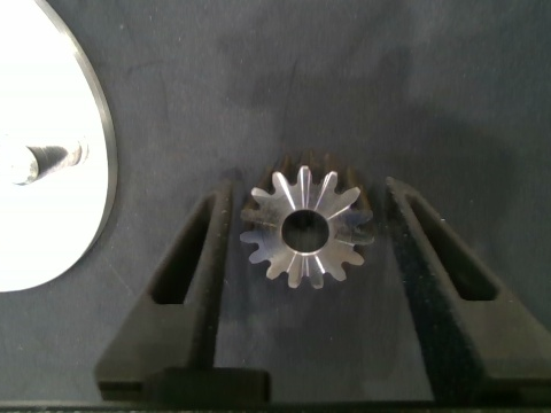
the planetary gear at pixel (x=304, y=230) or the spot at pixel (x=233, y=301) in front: The planetary gear at pixel (x=304, y=230).
